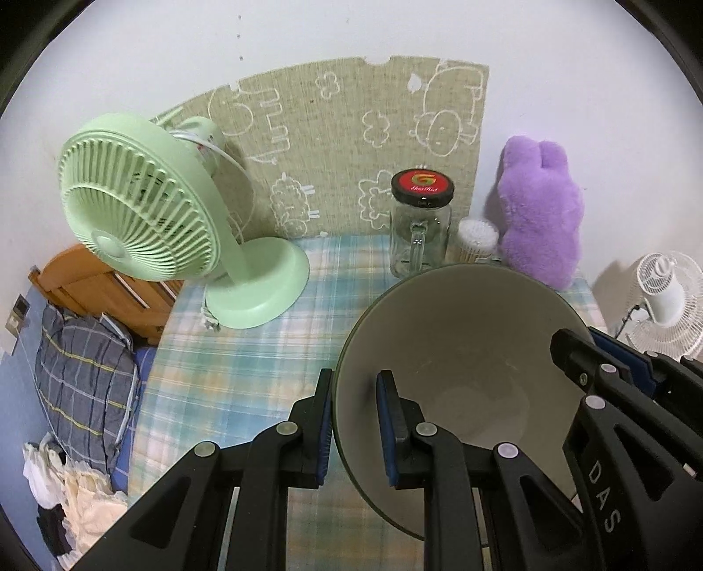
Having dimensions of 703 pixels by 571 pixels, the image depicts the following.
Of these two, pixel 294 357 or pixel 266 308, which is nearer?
pixel 294 357

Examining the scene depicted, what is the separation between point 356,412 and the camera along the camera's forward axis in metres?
0.10

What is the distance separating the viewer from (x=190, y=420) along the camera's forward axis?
27.9 cm

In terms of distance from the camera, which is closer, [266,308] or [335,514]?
[335,514]

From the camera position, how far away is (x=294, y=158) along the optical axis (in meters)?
0.33

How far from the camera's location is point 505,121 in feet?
0.85

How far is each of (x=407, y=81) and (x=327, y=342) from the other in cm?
34.4

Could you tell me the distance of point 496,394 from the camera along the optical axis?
13.6 cm

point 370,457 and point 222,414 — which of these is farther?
point 222,414

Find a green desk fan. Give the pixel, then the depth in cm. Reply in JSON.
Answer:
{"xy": [175, 229], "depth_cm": 17.0}

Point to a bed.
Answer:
(83, 364)

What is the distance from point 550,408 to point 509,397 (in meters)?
0.03

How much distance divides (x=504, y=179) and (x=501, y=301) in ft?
0.89

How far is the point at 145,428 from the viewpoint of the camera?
270 millimetres

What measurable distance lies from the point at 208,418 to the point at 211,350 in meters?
0.10

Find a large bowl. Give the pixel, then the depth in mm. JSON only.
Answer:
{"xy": [462, 351], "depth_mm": 137}

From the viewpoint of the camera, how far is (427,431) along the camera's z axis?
2.96 inches

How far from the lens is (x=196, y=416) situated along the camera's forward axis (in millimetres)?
283

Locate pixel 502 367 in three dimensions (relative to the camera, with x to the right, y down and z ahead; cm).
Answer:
(8.4, 3.5, 13.4)

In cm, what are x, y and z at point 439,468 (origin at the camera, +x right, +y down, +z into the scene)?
(2.2, 4.3, 6.0)
